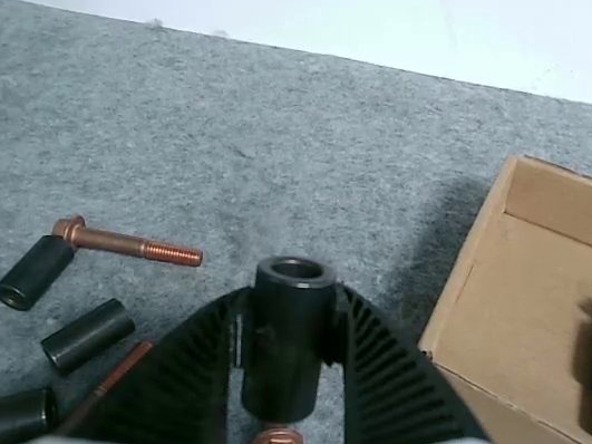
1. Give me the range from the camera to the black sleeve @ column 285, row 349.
About 12.1 centimetres.
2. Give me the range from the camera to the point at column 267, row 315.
About 12.1 centimetres.
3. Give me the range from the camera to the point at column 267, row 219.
About 29.1 centimetres.
